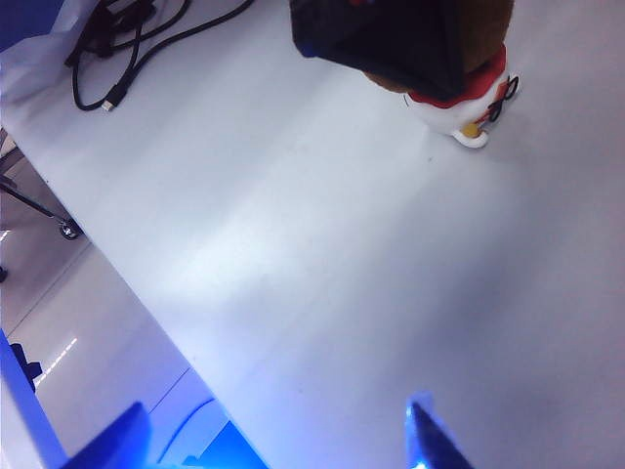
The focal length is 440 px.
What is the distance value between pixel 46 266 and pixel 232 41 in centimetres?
144.3

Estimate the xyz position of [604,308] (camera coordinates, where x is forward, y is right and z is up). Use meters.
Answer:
(0.201, 0.130, -0.034)

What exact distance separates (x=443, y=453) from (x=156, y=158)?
329mm

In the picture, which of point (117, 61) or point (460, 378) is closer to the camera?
point (460, 378)

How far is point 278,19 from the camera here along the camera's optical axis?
36.0 cm

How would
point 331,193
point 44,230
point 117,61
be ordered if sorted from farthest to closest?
point 44,230 → point 117,61 → point 331,193

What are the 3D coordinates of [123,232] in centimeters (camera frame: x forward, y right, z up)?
(33.9, -14.8, 0.1)

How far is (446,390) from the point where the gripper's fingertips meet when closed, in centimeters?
14.3

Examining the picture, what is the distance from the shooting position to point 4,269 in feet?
5.218

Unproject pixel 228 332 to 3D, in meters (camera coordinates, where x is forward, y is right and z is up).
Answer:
(0.272, -0.055, -0.061)

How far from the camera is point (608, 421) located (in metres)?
0.186

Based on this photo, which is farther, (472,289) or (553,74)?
(553,74)

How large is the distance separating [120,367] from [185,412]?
0.264 metres

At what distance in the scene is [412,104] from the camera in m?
0.239

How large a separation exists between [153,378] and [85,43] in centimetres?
95.1

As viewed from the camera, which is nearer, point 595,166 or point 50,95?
point 595,166

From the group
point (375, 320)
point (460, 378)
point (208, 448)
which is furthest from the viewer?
point (208, 448)

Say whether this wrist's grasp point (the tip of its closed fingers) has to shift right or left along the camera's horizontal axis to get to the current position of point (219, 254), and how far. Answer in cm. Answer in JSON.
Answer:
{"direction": "left", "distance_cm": 5.7}

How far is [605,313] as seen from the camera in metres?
0.201

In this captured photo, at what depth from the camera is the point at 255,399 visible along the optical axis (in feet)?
0.820

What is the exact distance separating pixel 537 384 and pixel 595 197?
0.313ft

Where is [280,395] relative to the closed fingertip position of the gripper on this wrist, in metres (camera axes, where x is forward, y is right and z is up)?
(0.149, -0.012, -0.052)

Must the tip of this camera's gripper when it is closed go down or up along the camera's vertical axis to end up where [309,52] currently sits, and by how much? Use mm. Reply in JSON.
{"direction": "up", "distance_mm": 93}

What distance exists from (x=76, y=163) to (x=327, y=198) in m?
0.250

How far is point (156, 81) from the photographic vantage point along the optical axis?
1.286 feet

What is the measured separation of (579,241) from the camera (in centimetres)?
21.6

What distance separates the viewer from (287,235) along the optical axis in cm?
28.1
